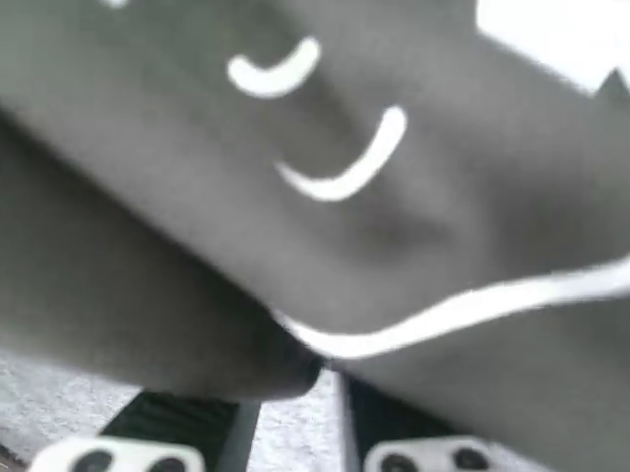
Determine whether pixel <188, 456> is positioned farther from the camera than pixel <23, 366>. no
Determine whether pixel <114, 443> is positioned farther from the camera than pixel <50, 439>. no
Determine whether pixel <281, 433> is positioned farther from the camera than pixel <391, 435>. yes
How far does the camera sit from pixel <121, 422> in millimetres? about 82 mm
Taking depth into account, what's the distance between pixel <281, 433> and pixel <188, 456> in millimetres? about 101 mm
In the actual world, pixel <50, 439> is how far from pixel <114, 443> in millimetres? about 164 mm
